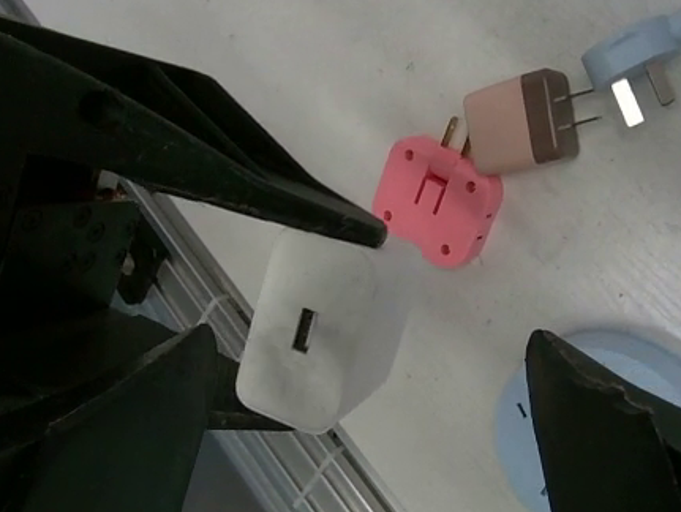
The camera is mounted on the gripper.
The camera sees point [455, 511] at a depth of thirty-six centimetres.
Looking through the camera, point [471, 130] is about twenty-nine centimetres away.
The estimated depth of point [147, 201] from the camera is fifty-one centimetres.
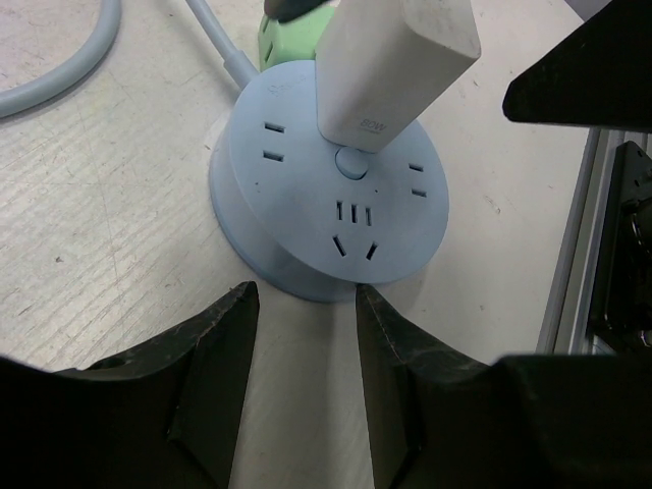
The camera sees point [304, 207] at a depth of fourteen centimetres.
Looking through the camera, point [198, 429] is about nine centimetres away.
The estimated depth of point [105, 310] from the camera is thirteen centimetres.
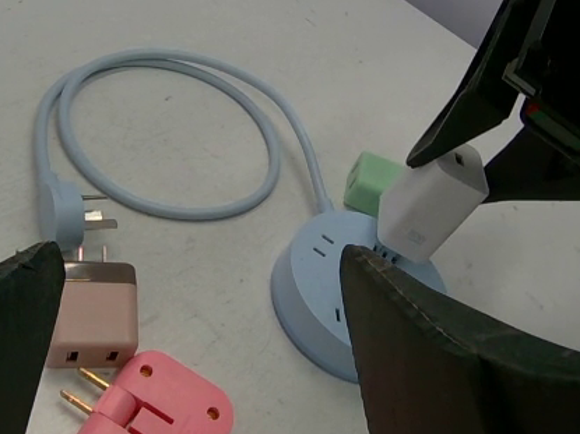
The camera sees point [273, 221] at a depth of thirty-six centimetres.
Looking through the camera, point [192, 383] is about twenty-five centimetres away.
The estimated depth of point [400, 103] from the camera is fifty-two centimetres.
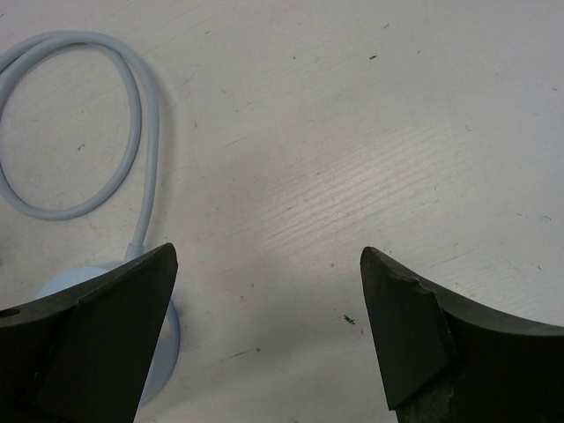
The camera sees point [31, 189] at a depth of twenty-seven centimetres.
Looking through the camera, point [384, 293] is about twelve centimetres away.
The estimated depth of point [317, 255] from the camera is twenty-two centimetres.
